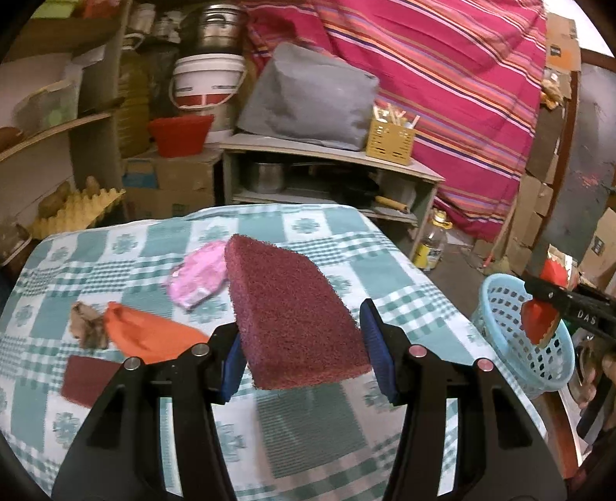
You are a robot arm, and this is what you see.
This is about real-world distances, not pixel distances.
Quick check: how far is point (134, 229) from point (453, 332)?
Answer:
Approx. 0.501 m
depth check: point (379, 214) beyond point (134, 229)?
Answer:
Yes
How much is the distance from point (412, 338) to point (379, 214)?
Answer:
Approx. 0.662 m
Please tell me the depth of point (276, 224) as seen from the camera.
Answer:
Approx. 0.414 m
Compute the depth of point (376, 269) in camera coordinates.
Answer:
Approx. 0.344 m
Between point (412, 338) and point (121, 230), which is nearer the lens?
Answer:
Point (412, 338)
